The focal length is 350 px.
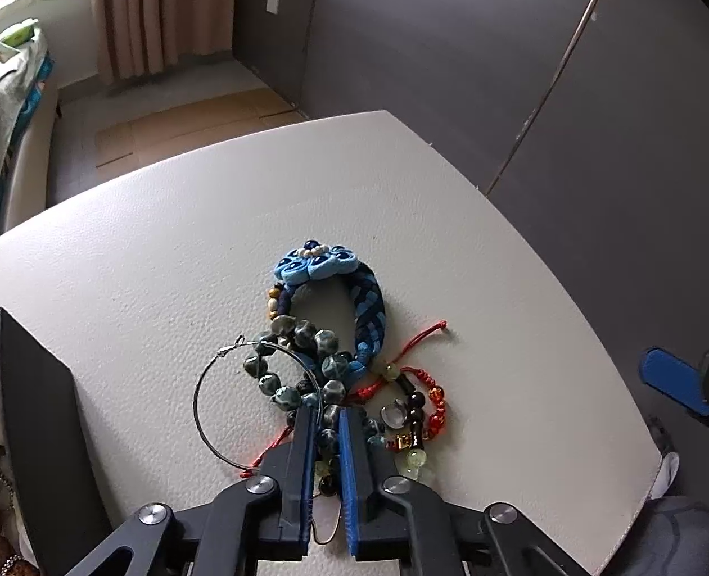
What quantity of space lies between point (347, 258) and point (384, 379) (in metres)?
0.06

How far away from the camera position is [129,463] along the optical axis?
0.10m

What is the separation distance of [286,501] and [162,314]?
108 millimetres

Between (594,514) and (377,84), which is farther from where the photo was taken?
(377,84)

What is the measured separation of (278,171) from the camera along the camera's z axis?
0.672 feet

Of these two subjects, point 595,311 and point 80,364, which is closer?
point 80,364

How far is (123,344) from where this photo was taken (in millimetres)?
127

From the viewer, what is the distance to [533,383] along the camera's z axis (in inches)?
6.27

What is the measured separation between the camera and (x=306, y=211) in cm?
19.0

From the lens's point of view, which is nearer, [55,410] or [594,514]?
[55,410]

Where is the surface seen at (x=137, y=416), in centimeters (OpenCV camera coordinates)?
(-8.7, 5.0, 11.2)

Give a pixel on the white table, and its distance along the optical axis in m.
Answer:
(154, 252), 0.155 m

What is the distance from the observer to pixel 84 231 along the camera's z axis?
153 millimetres

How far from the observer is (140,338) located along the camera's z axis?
0.428 ft

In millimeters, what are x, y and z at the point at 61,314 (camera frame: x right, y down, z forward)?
(-143, 8, 125)

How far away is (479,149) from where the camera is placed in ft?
1.91

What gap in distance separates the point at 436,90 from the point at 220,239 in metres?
0.62

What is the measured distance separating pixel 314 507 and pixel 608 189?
0.55 metres
